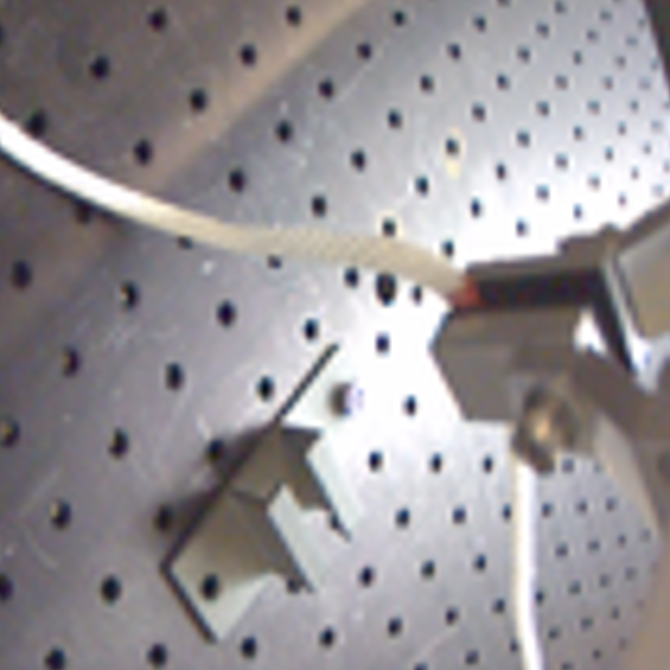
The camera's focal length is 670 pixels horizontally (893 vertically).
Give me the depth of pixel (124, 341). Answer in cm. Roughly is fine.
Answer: 20 centimeters.
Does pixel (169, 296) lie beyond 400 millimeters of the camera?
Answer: No.
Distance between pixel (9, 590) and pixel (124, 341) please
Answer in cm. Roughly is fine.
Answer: 7 centimeters.
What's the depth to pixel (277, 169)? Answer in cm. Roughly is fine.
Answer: 23 centimeters.
